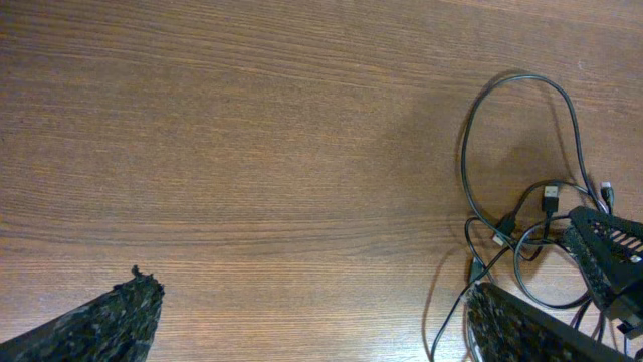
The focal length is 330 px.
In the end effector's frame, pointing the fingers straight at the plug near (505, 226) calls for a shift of 19.9 centimeters right and 12.6 centimeters down.
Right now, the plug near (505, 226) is 32.5 centimeters from the gripper tips.
